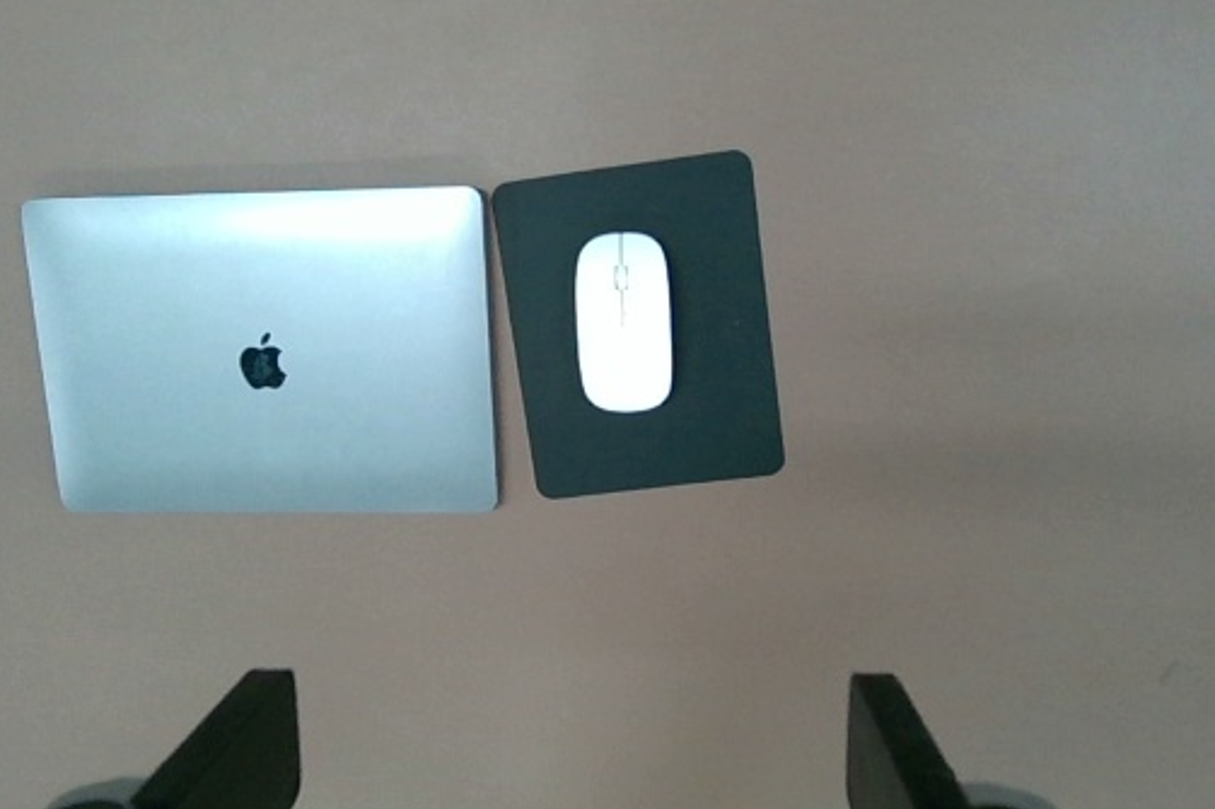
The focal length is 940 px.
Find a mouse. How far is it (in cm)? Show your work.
Location: (619, 266)
Edges: (624, 233), (624, 411)
Size in pixels = 411 - 233 = 178 px
Real size ≈ 11.2 cm
Depth = focal length × real size / size in pixels = 940 × 11.2 / 178 = 59.1 cm
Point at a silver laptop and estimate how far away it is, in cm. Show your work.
Location: (254, 351)
Edges: (41, 360), (490, 348)
Size in pixels = √((490 - 41)² + (360 - 348)²) = 449 px
Real size ≈ 30.5 cm
Depth = focal length × real size / size in pixels = 940 × 30.5 / 449 = 63.9 cm
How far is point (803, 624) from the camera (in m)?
0.63
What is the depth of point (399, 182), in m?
0.59
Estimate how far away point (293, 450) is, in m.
0.62
